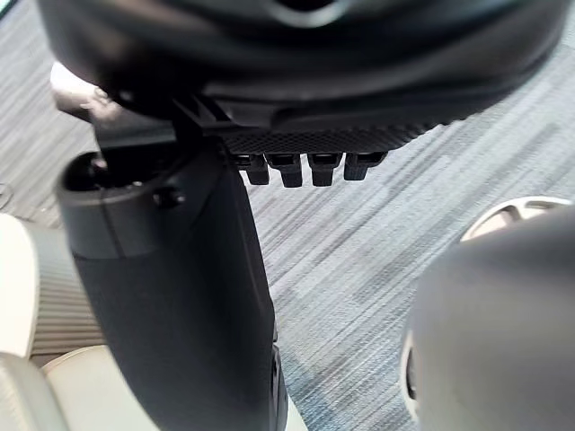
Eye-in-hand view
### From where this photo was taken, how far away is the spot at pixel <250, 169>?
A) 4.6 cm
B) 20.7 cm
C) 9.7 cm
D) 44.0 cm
C) 9.7 cm

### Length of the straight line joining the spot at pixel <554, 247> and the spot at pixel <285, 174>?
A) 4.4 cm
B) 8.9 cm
B) 8.9 cm

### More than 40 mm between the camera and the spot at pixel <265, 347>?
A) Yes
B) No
A) Yes

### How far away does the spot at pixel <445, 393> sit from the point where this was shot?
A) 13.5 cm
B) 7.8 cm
B) 7.8 cm

